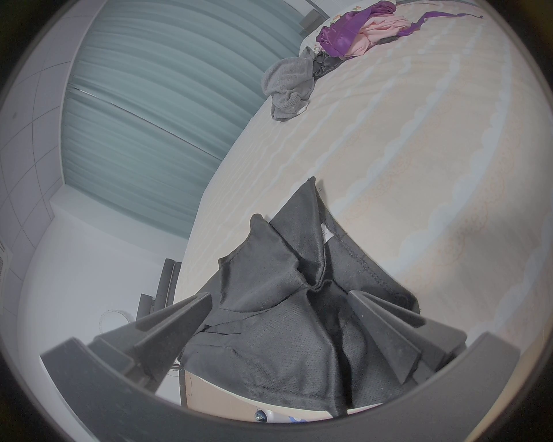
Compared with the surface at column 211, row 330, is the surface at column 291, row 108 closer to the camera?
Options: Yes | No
No
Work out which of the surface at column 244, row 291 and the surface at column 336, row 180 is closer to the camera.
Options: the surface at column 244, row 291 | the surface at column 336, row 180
the surface at column 336, row 180
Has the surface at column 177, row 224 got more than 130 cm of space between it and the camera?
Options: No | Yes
Yes
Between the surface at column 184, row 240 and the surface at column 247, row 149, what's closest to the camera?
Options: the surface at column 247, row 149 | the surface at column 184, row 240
the surface at column 247, row 149
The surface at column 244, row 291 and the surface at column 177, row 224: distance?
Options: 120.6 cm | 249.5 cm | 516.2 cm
249.5 cm
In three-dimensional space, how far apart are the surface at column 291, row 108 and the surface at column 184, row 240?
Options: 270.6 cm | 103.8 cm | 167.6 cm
270.6 cm
